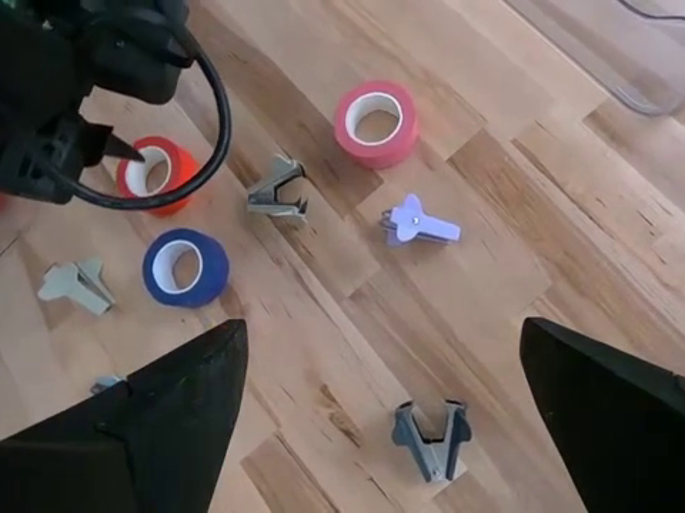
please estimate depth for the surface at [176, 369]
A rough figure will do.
around 3 in
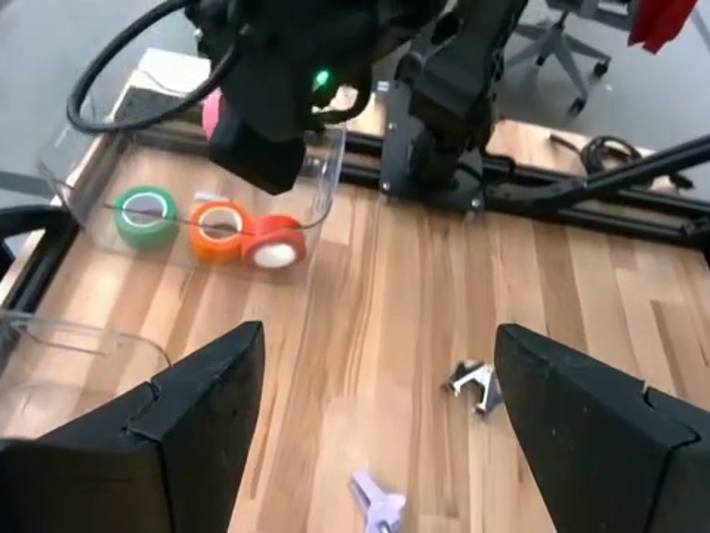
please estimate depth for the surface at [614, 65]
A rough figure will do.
around 106 in
